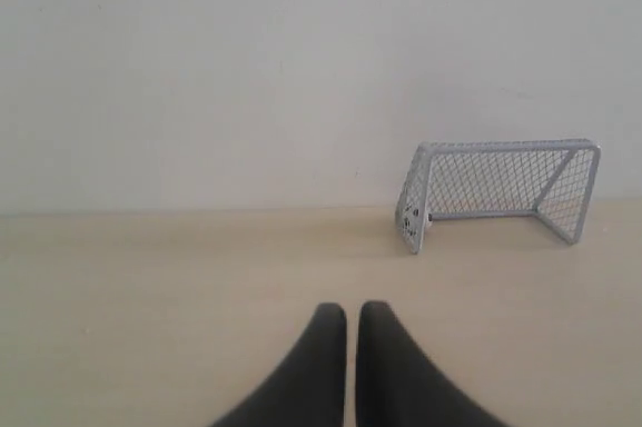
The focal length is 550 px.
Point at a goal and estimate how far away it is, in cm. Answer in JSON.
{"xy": [501, 188], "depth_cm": 69.6}
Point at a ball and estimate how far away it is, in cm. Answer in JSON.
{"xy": [413, 218], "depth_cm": 61.2}
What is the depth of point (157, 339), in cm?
45.7
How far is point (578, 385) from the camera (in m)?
0.419
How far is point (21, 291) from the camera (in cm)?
51.7
